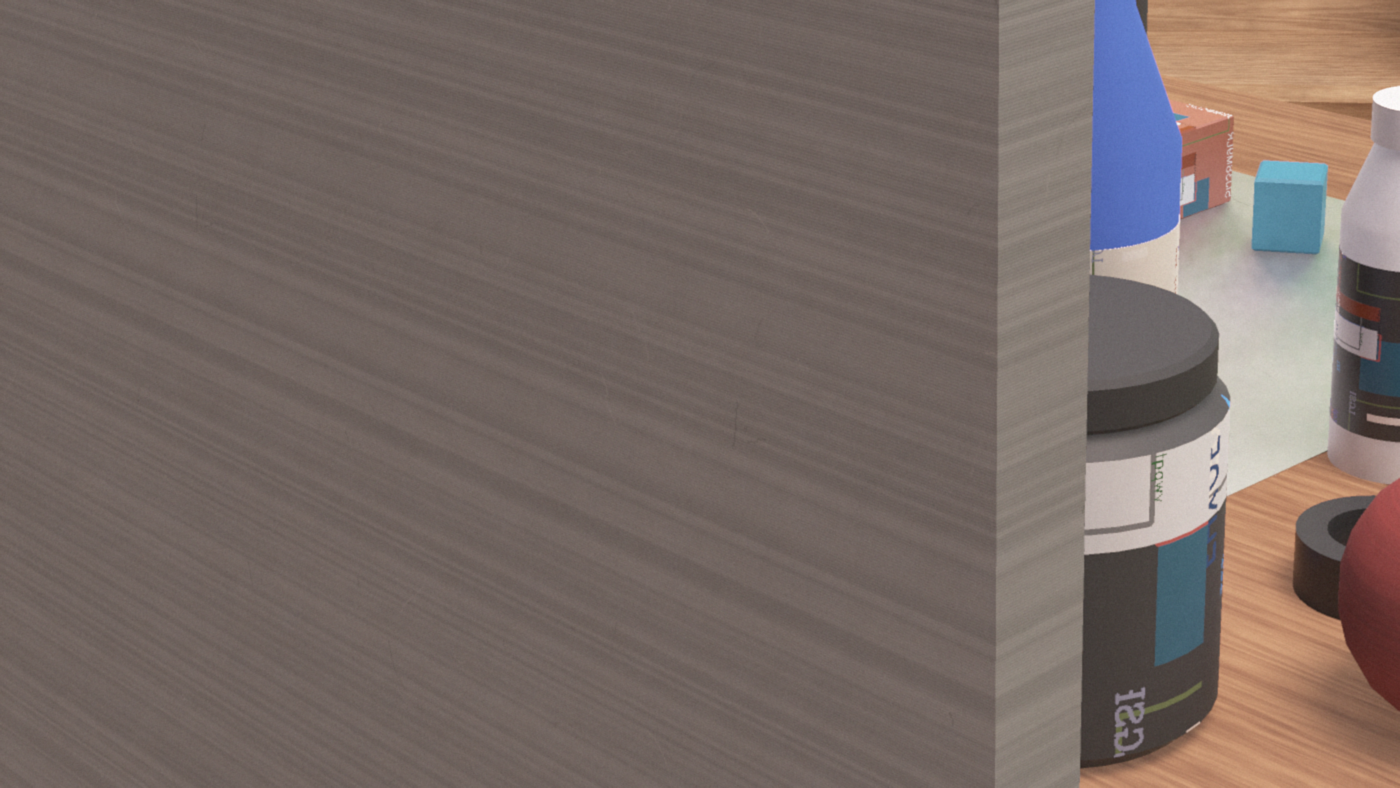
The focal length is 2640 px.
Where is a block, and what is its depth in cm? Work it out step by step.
Position in the image: (1289, 207)
Edges: (1286, 252), (1291, 162)
Apparent span = sqrt((1291 - 1286)**2 + (252 - 162)**2) = 90 px
Real span ~ 3.6 cm
Depth = focal length * real span / apparent span = 2640 * 3.6 / 90 = 105.6 cm
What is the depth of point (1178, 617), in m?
0.688
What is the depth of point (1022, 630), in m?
0.396
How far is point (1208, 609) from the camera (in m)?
0.699
